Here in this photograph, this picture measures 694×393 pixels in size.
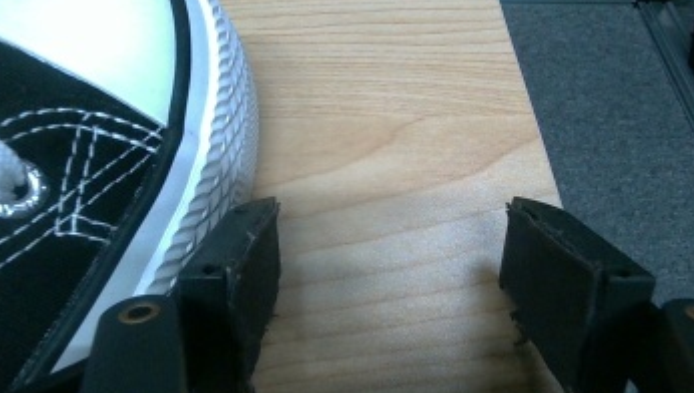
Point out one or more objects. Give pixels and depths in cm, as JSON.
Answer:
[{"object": "sneaker", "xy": [75, 161], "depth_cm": 8.0}]

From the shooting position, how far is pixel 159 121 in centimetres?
9.0

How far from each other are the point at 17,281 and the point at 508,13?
3.693 feet

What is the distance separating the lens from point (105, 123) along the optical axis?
0.278 ft

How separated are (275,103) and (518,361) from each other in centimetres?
10.2

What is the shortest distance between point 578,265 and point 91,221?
83 mm

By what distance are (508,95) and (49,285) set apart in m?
0.13

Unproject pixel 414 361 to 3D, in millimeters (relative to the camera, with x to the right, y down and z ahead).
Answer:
(16, 38, 99)

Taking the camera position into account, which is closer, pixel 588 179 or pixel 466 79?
pixel 466 79

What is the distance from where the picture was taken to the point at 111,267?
77 millimetres

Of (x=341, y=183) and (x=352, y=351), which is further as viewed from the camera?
(x=341, y=183)

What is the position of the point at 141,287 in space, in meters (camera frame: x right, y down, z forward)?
(-0.038, 0.017, 0.080)

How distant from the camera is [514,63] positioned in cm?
14.9

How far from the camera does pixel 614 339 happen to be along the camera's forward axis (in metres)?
0.07

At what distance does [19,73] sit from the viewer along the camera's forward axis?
0.08 m

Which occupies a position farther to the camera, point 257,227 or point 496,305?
point 496,305

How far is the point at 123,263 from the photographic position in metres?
0.08

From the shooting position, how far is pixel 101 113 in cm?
8.5
